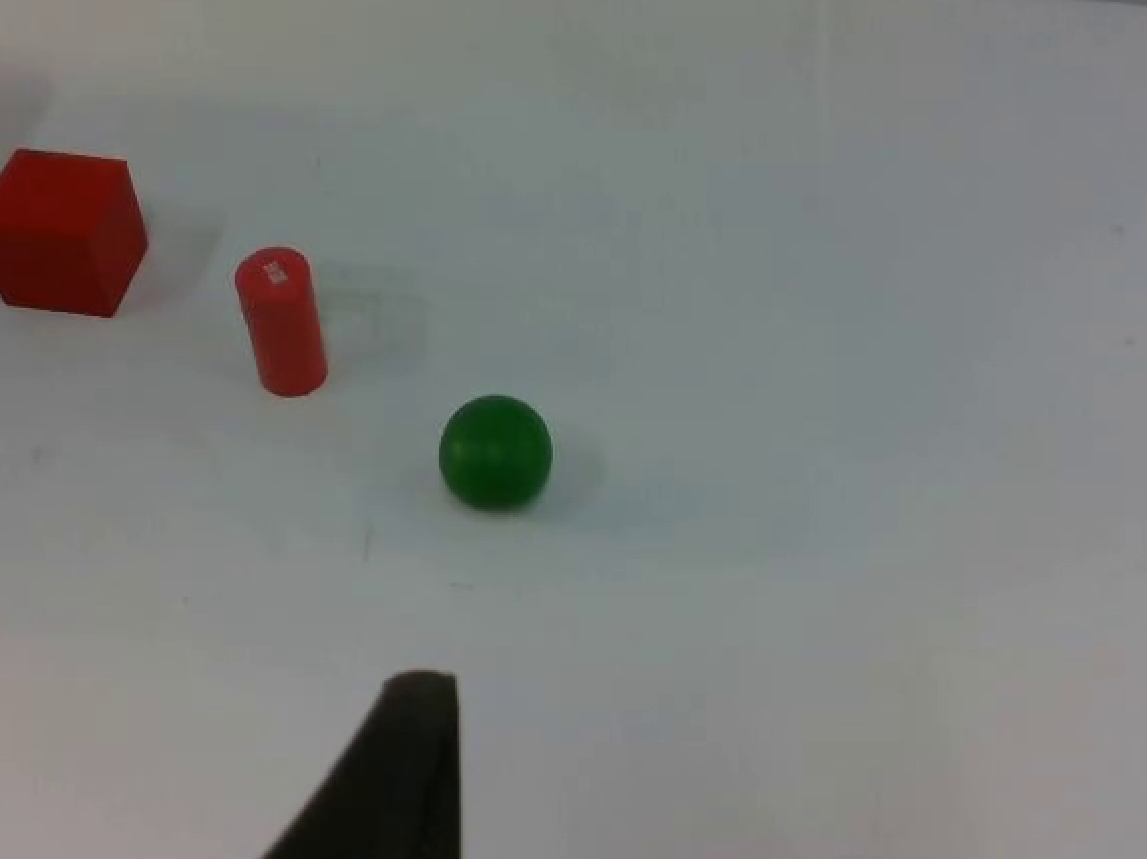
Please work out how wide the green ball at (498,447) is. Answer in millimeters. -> 42 millimeters
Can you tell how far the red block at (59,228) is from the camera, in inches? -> 19.8 inches
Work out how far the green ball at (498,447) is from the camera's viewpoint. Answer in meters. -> 0.451 meters
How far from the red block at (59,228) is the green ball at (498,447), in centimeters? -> 20.7 centimeters
